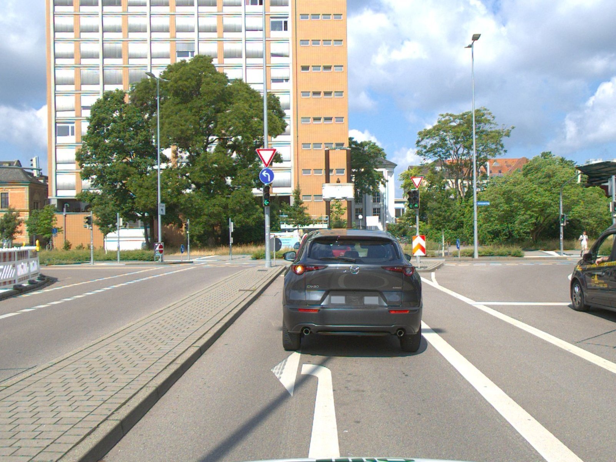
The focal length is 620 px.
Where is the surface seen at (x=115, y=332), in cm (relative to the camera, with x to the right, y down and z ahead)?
(-292, 147, 959)

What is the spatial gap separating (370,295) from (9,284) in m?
13.5

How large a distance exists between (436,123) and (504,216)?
2505cm

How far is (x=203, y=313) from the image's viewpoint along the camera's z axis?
10577 millimetres

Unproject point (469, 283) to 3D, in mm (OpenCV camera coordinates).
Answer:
(4901, 1530, 18738)

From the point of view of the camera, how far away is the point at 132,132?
61.4 metres

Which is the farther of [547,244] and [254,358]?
[547,244]

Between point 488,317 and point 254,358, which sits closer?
point 254,358

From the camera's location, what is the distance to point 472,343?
866 cm

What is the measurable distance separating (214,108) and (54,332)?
5951cm

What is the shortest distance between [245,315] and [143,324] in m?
2.22

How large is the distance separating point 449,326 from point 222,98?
188 feet

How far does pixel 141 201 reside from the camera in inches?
2359

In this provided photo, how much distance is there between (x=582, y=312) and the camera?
11.9 m

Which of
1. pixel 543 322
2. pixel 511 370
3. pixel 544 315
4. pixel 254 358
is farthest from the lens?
pixel 544 315

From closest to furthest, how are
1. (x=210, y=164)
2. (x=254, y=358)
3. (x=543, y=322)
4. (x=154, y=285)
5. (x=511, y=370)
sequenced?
(x=511, y=370) → (x=254, y=358) → (x=543, y=322) → (x=154, y=285) → (x=210, y=164)

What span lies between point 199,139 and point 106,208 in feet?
36.5

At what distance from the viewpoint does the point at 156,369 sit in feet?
20.9

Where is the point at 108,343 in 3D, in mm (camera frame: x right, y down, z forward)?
(-2490, 1340, 7890)

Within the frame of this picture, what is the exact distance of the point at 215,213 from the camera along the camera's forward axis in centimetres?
6279

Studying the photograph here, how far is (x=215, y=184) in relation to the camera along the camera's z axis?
64817mm

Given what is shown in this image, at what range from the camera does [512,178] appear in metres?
56.0

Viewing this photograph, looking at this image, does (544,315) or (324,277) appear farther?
(544,315)
